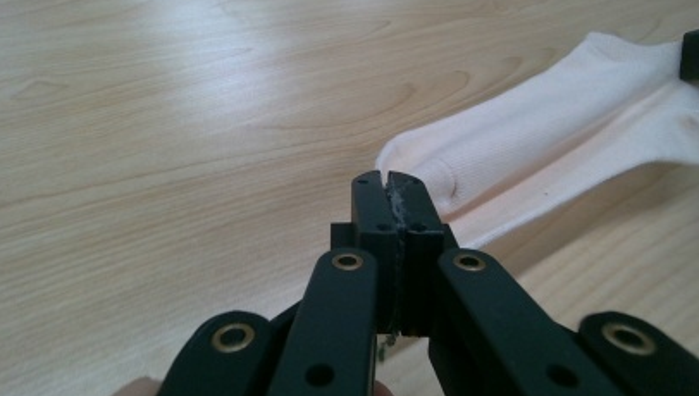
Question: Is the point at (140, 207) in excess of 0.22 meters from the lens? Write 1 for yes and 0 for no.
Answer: 0

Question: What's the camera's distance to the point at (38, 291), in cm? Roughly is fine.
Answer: Estimated at 12 centimeters.

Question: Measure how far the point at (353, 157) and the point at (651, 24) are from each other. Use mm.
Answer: Estimated: 324 millimeters.

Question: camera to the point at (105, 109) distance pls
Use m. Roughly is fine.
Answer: It's 0.17 meters away.

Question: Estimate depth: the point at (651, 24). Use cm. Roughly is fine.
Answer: The depth is 32 centimeters.

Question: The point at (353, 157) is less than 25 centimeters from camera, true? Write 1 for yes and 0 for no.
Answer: 1

